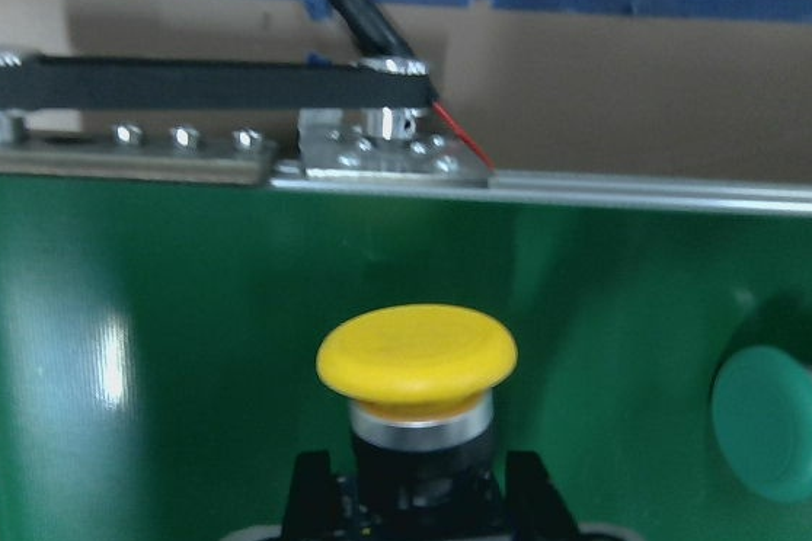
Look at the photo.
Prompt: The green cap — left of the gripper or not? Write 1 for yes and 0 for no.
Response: 0

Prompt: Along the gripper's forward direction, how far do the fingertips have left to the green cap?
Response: 2.0 cm or so.

